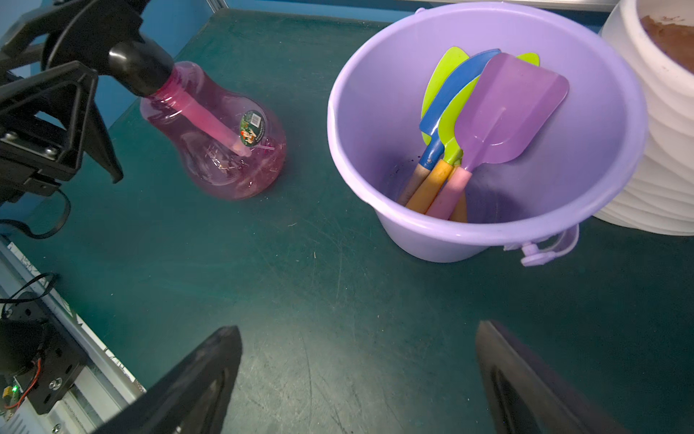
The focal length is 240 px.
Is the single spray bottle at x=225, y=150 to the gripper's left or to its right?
left
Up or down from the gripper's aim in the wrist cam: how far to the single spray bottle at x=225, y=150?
up: 0.9 cm
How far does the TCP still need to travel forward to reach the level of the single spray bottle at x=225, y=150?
25.4 cm
